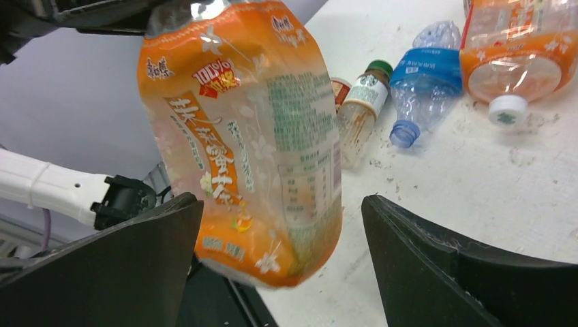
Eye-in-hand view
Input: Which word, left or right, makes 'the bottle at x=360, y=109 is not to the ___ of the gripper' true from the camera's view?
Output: Left
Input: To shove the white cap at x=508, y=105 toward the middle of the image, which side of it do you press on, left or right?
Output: Right
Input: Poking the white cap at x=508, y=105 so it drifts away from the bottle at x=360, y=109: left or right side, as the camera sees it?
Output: Left
